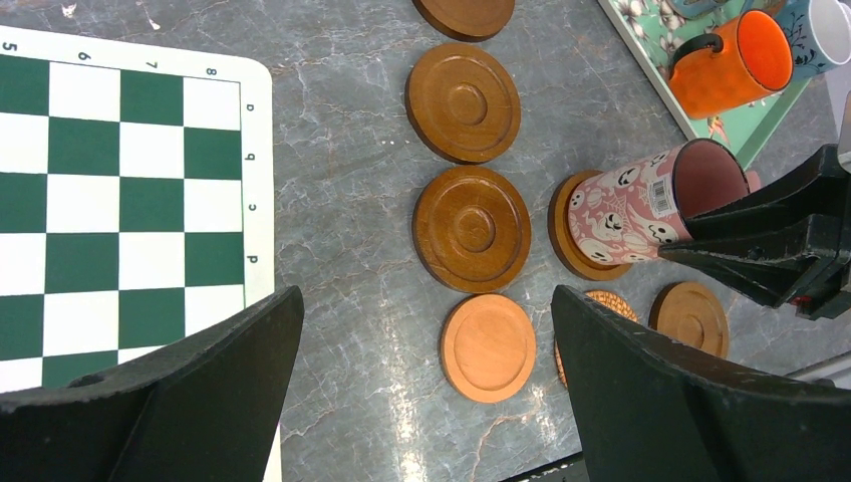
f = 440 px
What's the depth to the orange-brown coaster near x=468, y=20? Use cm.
39.3
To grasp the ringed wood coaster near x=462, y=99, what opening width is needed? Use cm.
10.7
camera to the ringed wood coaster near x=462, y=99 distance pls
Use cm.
38.5
